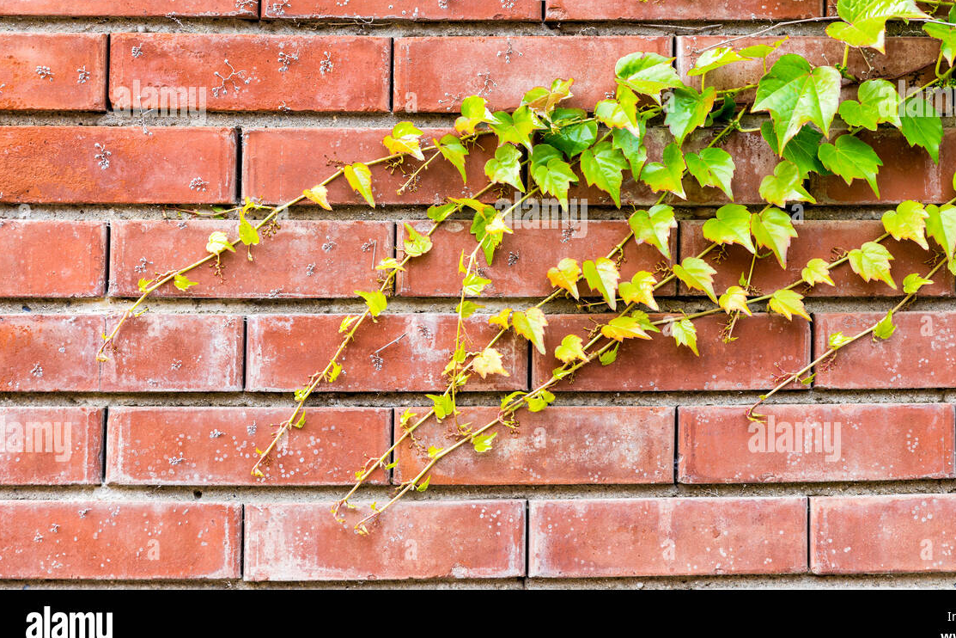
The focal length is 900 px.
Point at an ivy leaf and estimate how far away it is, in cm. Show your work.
Location: (797, 96)
Edges: (752, 112), (839, 76)
Apparent size = √((839 − 752)² + (112 − 76)²) = 94 px
Real size ≈ 7.1 cm
Depth = focal length × real size ÷ apparent size = 900 × 7.1 ÷ 94 = 68.0 cm
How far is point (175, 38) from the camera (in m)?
0.726
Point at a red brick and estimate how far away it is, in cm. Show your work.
Location: (239, 443)
Edges: (106, 447), (388, 443)
Apparent size = √((388 − 106)² + (447 − 443)²) = 282 px
Real size ≈ 22.6 cm
Depth = focal length × real size ÷ apparent size = 900 × 22.6 ÷ 282 = 72.1 cm
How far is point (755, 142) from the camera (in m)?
0.737
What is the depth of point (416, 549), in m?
0.725
